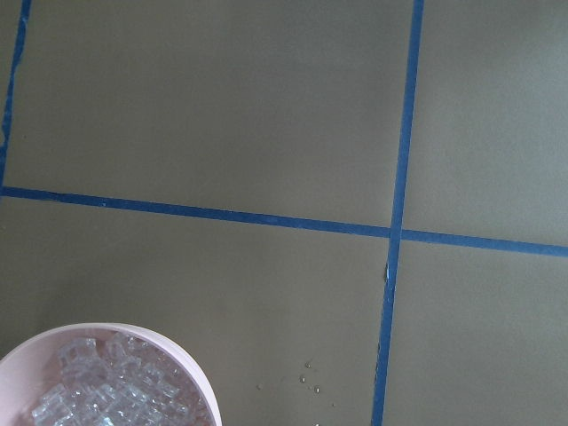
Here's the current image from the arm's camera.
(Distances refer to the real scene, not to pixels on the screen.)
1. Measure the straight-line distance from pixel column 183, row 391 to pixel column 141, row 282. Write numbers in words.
eleven centimetres
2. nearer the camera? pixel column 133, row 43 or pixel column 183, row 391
pixel column 183, row 391
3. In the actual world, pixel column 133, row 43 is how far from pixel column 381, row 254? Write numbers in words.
thirty-three centimetres
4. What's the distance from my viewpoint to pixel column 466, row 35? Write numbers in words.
forty-one centimetres
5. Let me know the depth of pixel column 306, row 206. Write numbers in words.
forty centimetres
